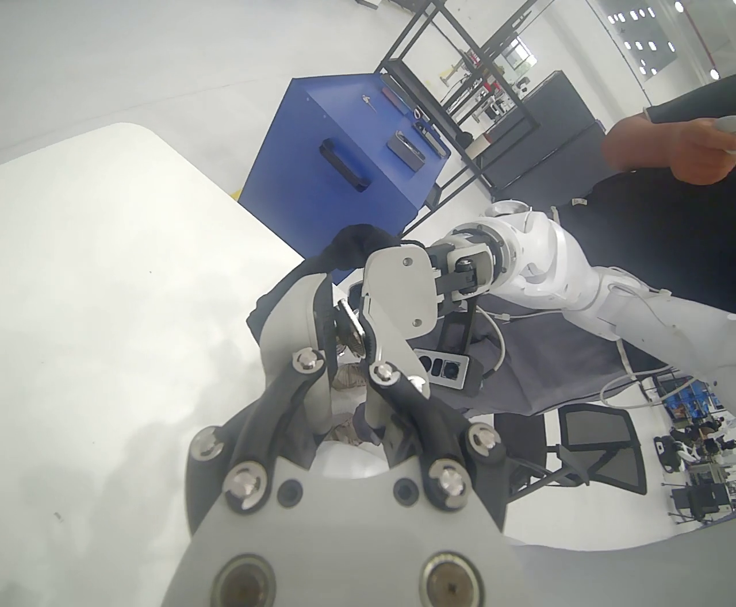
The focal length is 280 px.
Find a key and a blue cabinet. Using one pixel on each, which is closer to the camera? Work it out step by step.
Key: at (351, 332), depth ~ 11.8 cm
Blue cabinet: at (345, 143), depth ~ 61.7 cm
Compare the depths: 11.8 < 61.7
Answer: key
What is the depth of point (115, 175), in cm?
42.9
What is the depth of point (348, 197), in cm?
68.4
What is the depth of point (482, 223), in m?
0.261
